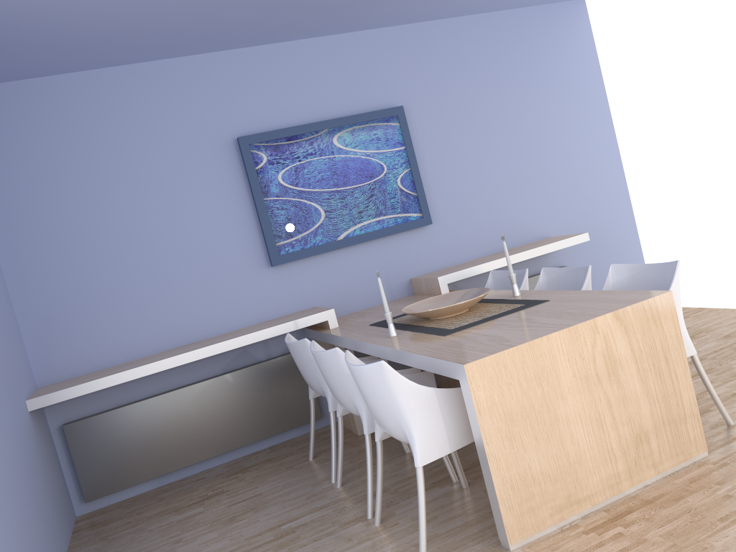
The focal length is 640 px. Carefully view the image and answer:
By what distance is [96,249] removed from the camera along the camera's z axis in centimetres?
404

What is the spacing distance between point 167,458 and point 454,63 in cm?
354

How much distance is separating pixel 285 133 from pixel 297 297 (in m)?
1.14

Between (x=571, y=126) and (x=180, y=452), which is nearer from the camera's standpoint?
(x=180, y=452)

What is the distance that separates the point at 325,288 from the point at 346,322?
1.40 ft

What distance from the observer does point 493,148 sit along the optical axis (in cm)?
504

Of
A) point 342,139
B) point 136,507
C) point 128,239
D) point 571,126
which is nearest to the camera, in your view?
point 136,507

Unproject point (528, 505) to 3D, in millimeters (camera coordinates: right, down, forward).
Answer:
(598, 856, 2375)

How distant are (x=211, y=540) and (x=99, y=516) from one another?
1166mm

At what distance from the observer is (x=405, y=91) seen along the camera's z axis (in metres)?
4.79

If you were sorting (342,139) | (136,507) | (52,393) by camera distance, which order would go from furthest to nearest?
(342,139), (136,507), (52,393)

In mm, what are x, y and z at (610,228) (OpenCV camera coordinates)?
(2062, -400, 5419)

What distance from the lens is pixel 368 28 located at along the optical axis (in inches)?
184

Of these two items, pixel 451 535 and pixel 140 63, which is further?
pixel 140 63

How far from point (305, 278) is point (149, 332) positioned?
1104mm

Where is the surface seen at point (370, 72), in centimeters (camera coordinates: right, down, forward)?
(2, -150, 470)

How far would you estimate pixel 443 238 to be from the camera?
16.0ft

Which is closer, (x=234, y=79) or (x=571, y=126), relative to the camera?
(x=234, y=79)

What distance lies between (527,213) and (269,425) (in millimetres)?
2602

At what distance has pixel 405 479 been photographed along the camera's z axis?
324 cm

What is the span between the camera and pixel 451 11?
15.7 ft

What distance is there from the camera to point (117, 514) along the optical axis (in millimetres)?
3832

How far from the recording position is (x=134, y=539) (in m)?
3.37
